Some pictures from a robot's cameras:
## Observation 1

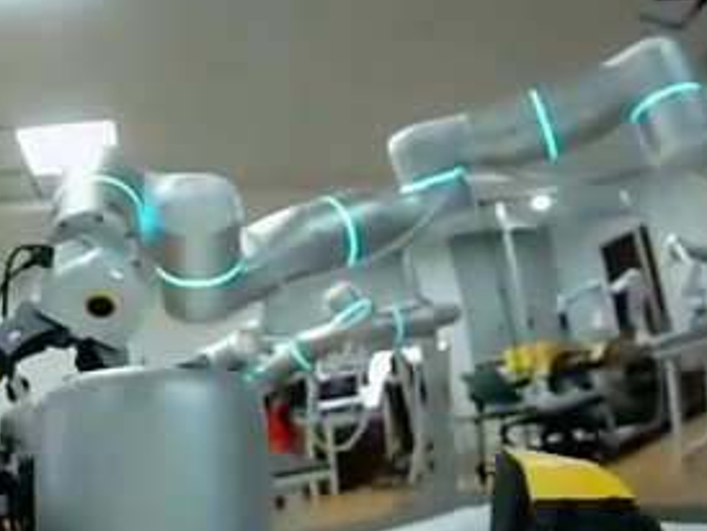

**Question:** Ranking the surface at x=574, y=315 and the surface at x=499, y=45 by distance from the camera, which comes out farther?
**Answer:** the surface at x=574, y=315

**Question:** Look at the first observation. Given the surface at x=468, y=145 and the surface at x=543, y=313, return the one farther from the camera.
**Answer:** the surface at x=543, y=313

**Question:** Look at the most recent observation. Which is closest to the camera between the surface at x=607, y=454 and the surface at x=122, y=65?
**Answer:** the surface at x=122, y=65

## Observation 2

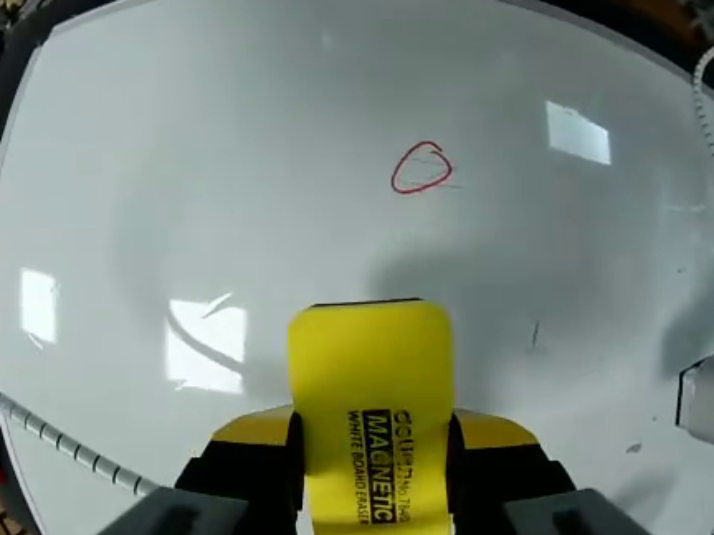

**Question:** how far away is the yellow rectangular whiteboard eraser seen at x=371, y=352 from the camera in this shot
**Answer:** around 0.09 m

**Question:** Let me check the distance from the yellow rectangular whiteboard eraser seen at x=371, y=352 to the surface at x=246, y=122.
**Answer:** around 0.15 m

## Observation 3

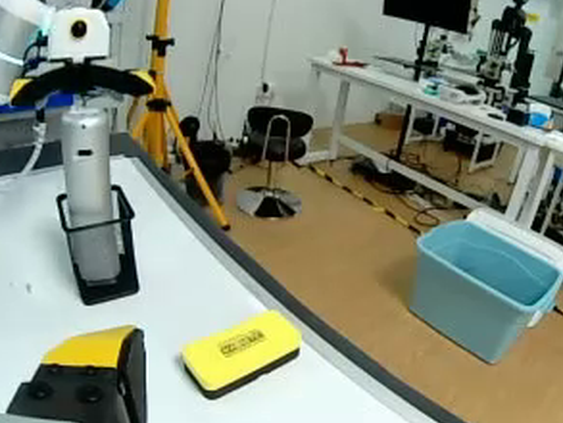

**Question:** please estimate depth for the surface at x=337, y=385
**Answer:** around 0.35 m

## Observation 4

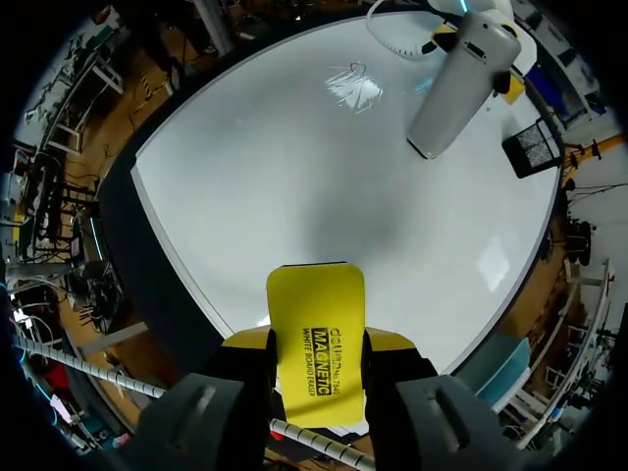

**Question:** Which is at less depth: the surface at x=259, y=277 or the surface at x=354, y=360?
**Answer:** the surface at x=354, y=360

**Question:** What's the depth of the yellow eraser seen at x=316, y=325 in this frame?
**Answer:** around 0.09 m

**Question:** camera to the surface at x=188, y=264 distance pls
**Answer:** around 0.22 m

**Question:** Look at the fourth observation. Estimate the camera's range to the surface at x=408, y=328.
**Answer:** around 0.22 m

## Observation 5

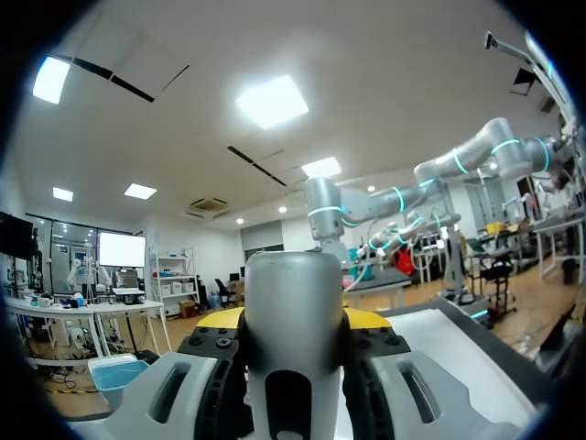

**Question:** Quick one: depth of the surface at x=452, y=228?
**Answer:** around 1.64 m

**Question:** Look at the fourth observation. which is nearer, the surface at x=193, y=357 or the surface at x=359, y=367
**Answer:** the surface at x=359, y=367

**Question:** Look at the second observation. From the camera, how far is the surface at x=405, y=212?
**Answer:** around 0.18 m

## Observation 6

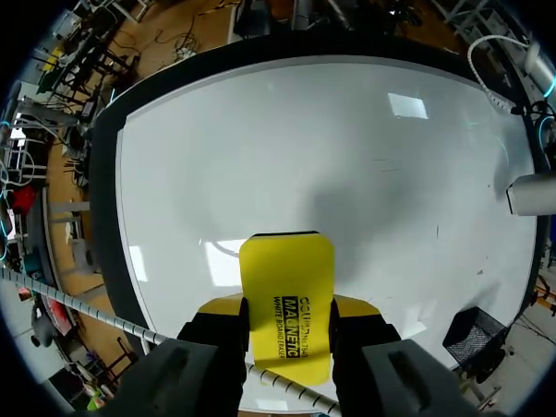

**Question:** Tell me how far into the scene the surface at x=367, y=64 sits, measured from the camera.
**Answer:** around 0.18 m

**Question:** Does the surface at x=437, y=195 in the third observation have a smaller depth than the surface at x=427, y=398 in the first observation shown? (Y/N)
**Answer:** N

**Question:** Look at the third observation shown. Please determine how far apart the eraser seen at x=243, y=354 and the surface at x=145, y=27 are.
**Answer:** around 2.40 m

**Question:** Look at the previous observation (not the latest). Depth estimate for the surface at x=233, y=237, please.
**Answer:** around 6.21 m

